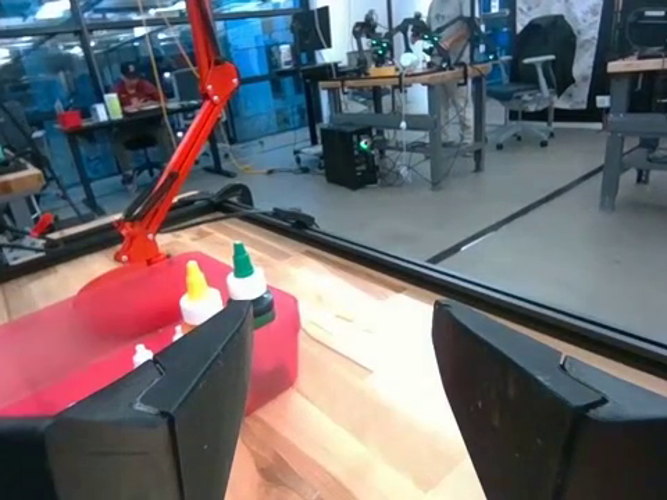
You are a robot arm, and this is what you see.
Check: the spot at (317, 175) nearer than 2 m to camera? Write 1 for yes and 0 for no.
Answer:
0
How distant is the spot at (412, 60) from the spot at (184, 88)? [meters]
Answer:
1.78 m.
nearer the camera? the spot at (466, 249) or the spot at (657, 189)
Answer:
The spot at (466, 249).
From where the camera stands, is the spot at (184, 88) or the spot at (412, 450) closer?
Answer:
The spot at (412, 450).
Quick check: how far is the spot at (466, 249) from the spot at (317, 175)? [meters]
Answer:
1.99 m.
